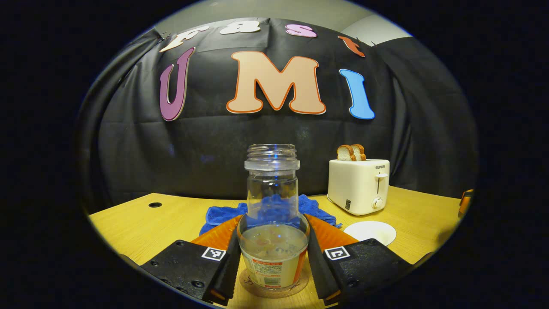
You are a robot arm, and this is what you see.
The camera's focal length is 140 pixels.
How far from the camera would you say the spot at (x=382, y=153) is in centimeters? Just the number. 48.1
Compare the depth of the spot at (x=305, y=235) and the spot at (x=212, y=186); which is closer to the camera? spot at (x=305, y=235)
How far does the spot at (x=223, y=192) lie from the point of view of this shot in centimeters? Just the number. 46.3
Please report the distance between the lens and the spot at (x=306, y=168). Measure in centimeters. Just the number. 45.9
How far is the spot at (x=340, y=131) from me, looking through this camera in centimeters? Just the number. 46.7
For the log: distance between the spot at (x=340, y=131) and the spot at (x=260, y=104) in centimeters? Just the number. 30.9
